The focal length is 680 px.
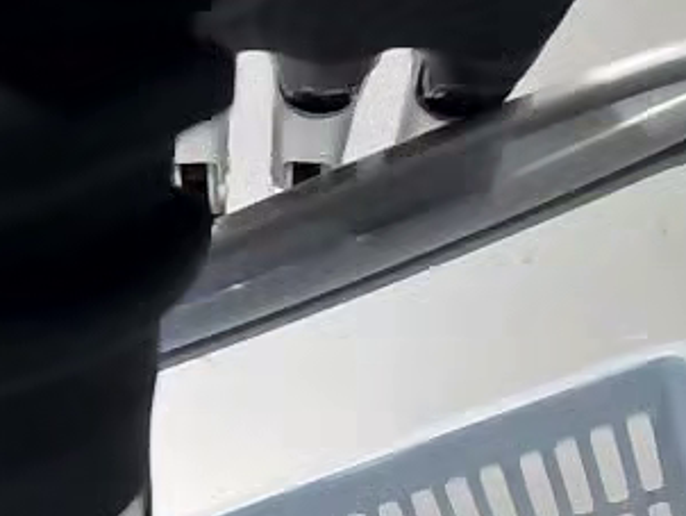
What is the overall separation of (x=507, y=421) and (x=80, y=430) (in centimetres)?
24.0

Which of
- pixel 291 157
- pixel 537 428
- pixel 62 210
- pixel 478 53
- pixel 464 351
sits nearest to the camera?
pixel 62 210

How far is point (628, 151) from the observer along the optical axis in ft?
0.410

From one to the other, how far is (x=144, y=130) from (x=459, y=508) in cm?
27.0

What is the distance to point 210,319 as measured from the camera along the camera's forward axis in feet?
0.377

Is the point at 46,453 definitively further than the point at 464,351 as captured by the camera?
No

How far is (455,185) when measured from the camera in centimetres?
12.1

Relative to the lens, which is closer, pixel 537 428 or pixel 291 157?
pixel 291 157

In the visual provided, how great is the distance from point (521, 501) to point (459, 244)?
197 millimetres

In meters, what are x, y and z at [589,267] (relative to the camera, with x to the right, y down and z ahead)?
(0.167, 0.009, 0.530)

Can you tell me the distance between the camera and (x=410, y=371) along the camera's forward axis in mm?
516

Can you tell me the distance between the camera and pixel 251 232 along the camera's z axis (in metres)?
0.118

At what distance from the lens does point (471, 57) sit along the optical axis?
95 mm

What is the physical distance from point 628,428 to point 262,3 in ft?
0.852

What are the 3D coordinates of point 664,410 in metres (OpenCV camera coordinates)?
(0.118, 0.059, 0.285)

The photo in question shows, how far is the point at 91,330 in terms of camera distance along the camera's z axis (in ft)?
0.189

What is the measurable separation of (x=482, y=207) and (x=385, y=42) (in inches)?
1.79

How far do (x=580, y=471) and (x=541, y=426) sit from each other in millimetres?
29

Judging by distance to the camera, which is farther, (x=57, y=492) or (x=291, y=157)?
(x=291, y=157)

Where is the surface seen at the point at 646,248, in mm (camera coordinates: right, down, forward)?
(204, -3, 536)

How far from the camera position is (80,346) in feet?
0.190

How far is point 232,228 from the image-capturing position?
0.389 feet

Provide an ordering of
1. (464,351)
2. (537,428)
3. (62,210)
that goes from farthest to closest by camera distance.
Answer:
1. (464,351)
2. (537,428)
3. (62,210)
